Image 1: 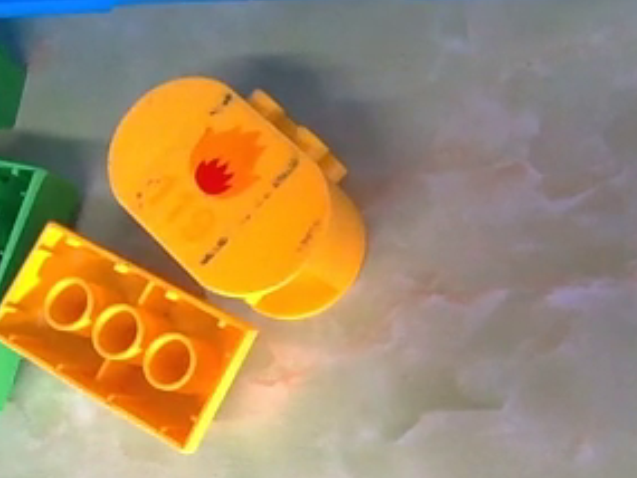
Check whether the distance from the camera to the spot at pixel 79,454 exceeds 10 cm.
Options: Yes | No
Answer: Yes
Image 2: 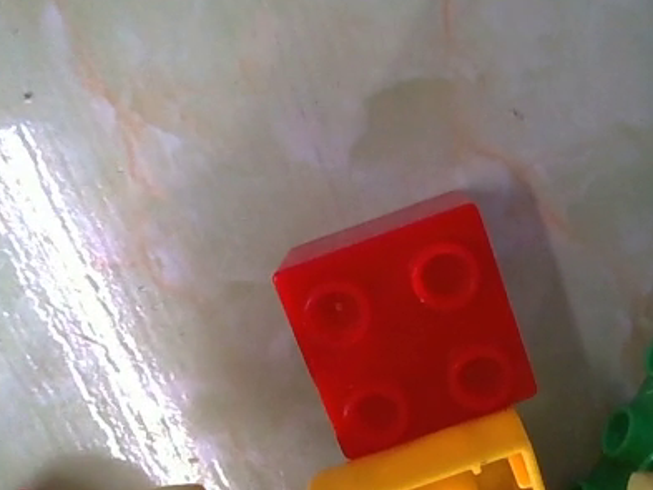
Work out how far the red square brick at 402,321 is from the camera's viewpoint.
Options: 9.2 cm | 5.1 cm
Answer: 9.2 cm
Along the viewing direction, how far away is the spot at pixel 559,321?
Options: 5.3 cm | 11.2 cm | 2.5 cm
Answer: 11.2 cm
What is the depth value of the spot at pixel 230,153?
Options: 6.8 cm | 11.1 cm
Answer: 11.1 cm
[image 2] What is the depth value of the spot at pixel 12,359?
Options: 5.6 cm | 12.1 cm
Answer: 12.1 cm
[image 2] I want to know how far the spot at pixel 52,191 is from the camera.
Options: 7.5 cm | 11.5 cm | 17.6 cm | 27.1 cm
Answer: 11.5 cm
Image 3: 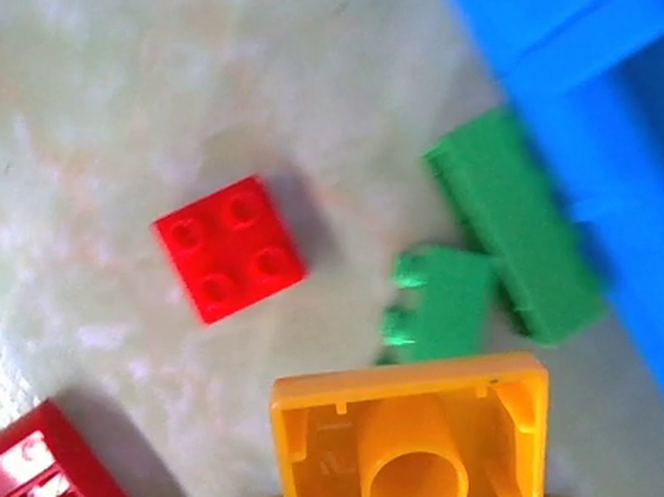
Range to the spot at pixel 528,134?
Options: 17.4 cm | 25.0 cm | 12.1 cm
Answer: 17.4 cm
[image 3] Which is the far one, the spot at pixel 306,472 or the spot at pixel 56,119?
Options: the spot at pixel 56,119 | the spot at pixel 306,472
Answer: the spot at pixel 56,119
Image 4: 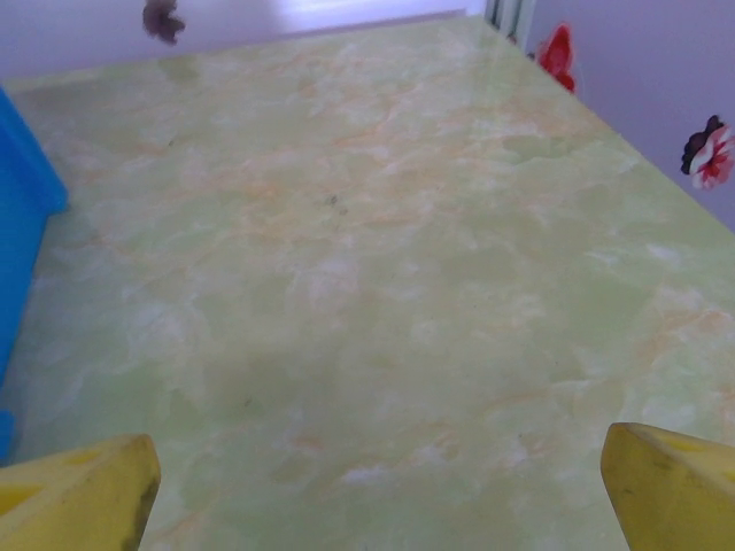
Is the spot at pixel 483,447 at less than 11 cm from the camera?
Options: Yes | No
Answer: No
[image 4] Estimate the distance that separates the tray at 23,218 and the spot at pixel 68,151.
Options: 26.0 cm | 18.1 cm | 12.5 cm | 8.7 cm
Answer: 8.7 cm
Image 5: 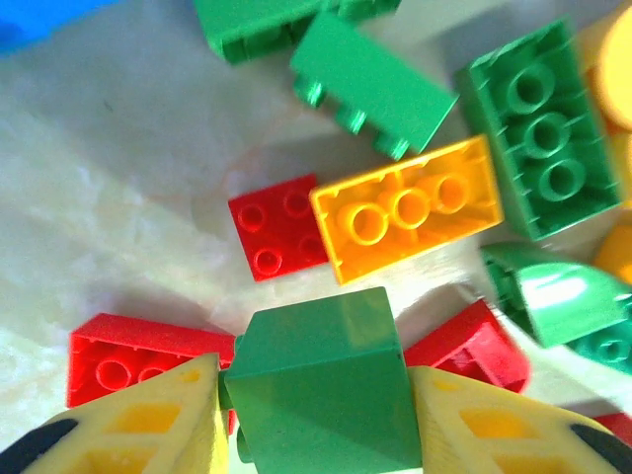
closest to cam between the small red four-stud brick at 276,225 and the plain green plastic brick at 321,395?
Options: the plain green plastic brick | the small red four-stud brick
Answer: the plain green plastic brick
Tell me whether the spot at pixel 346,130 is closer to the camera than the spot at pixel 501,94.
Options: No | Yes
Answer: No
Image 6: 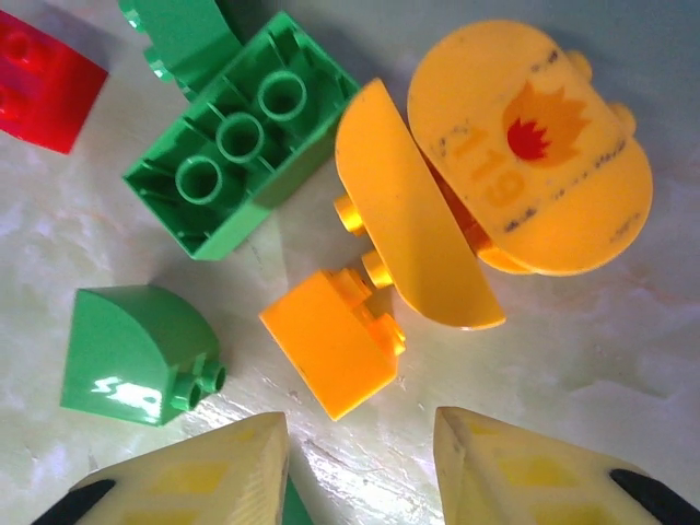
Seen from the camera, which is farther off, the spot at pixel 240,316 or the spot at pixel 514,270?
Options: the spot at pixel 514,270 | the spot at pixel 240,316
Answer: the spot at pixel 240,316
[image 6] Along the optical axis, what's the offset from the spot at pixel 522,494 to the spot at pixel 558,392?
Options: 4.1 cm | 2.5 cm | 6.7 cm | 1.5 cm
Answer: 6.7 cm
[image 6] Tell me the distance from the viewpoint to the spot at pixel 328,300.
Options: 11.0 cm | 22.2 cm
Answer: 11.0 cm
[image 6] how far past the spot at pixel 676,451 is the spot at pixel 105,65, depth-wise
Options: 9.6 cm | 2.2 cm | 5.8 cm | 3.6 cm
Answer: 2.2 cm
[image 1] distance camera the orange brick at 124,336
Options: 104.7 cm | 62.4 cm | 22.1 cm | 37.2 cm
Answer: 22.1 cm
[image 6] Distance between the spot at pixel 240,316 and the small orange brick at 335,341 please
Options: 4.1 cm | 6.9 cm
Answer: 4.1 cm
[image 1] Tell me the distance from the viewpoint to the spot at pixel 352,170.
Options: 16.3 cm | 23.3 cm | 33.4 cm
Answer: 23.3 cm
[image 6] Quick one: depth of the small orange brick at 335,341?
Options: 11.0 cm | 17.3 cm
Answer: 11.0 cm
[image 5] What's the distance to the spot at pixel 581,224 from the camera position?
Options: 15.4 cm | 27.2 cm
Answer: 15.4 cm
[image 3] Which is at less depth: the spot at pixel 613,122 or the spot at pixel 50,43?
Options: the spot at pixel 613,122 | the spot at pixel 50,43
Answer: the spot at pixel 613,122
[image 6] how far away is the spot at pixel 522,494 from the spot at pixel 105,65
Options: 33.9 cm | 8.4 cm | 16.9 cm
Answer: 16.9 cm
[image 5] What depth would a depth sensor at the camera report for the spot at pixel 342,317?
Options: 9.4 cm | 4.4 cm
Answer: 9.4 cm
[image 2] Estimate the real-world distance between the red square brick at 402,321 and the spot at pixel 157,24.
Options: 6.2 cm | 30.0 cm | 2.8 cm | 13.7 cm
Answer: 6.2 cm
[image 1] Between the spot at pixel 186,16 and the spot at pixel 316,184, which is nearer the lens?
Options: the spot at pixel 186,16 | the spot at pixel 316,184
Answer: the spot at pixel 316,184
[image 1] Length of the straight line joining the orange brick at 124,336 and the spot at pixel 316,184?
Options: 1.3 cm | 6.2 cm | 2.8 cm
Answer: 6.2 cm
